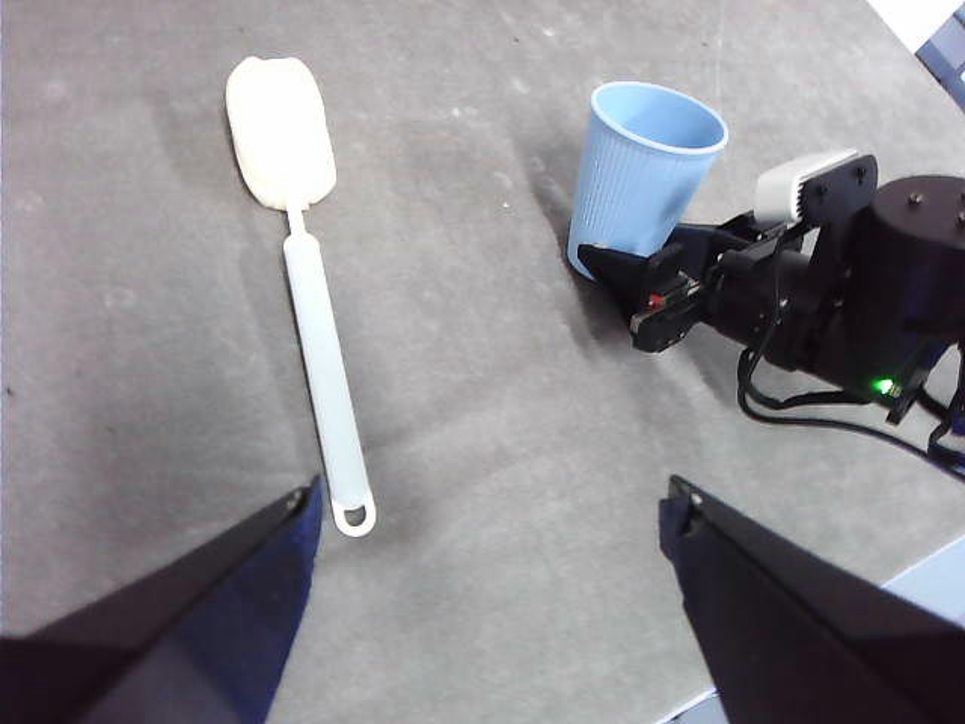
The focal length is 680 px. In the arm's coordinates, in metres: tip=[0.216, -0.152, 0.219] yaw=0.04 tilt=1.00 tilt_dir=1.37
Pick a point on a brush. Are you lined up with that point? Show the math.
Brush: at (308, 323)
Going straight down, the gripper lands at: (332, 685)
Error right in the image ≈ -0.037 m
Error up in the image ≈ 0.167 m
Image right, in the arm's axes = (cos(yaw), sin(yaw)) = (cos(0.04), sin(0.04)) = (0.999, 0.040)
Image up, in the arm's axes = (-sin(yaw), cos(yaw)) = (-0.040, 0.999)
Move = error right × image right + error up × image up = -0.037 × (0.999, 0.040) + 0.167 × (-0.040, 0.999) = (-0.044, 0.165) m
Target = tip + move = (0.216, -0.152) + (-0.044, 0.165) = (0.172, 0.013) m
Length of the move = √((-0.044)² + 0.165²) = 0.171 m
Lined up (within 0.02 m)? 0.171 ≥ 0.02, so no
